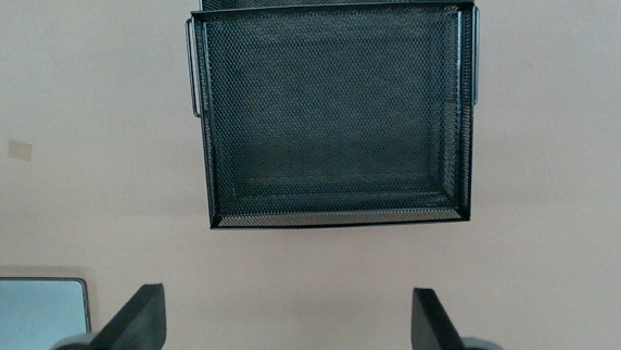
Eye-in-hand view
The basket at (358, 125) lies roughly 0.38 metres from the fingertips.
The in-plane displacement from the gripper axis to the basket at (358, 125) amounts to 0.06 metres right and 0.04 metres up.
